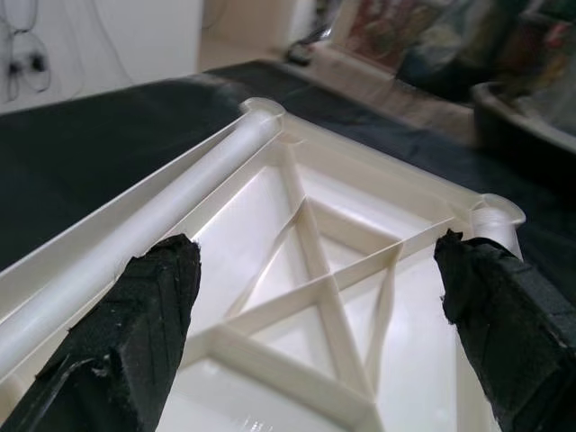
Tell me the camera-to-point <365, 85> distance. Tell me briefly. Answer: The camera is 91.3cm from point <365, 85>.
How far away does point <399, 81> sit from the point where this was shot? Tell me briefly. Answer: It's roughly 90.7cm from the lens.
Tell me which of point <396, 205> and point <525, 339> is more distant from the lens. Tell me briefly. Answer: My answer is point <396, 205>.
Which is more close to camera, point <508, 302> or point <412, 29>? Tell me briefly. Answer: Pretty sure it's point <508, 302>.
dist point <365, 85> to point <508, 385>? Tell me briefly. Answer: Roughly 92.4cm.
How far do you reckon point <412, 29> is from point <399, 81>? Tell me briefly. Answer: About 12.5cm, straight-line.
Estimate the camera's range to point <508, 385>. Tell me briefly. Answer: That's 7.2cm.
